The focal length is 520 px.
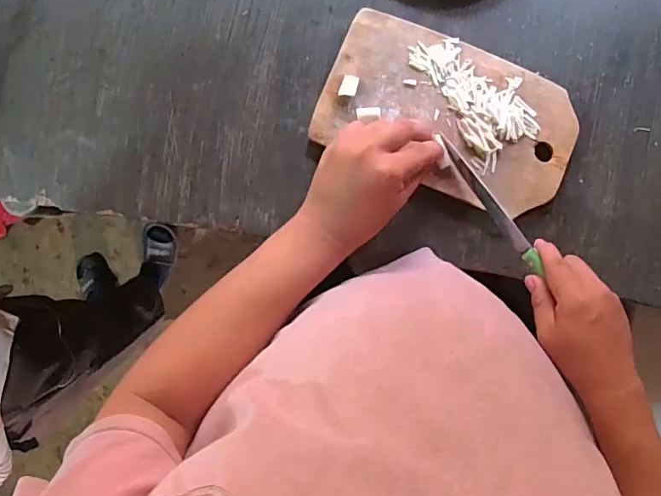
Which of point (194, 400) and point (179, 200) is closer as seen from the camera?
point (194, 400)

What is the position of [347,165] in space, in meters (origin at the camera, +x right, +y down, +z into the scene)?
(0.015, -0.076, 0.474)

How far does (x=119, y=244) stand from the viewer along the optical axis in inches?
65.48

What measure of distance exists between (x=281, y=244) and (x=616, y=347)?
321 mm

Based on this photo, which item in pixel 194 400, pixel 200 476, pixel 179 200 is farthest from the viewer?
pixel 179 200

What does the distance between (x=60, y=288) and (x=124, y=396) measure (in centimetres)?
145.4

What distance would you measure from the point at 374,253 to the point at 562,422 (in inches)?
11.67

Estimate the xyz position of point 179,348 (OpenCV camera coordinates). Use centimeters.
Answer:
(-13.3, 8.5, 43.9)

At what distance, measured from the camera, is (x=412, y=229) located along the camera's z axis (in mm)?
561

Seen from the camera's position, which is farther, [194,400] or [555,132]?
[555,132]

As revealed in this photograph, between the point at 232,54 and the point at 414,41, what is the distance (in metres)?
0.204

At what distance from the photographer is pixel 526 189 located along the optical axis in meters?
0.529

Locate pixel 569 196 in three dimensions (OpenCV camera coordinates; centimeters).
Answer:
(26.4, -6.2, 53.8)

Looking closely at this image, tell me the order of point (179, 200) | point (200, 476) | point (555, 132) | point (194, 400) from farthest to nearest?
1. point (179, 200)
2. point (555, 132)
3. point (194, 400)
4. point (200, 476)

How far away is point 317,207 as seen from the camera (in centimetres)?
49.6

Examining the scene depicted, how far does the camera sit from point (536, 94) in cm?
51.9

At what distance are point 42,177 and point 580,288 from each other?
65.0 centimetres

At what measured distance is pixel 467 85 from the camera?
0.522m

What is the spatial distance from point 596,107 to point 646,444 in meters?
0.372

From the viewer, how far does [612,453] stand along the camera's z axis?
376 millimetres

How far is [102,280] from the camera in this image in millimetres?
1640

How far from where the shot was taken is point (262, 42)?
1.842 ft
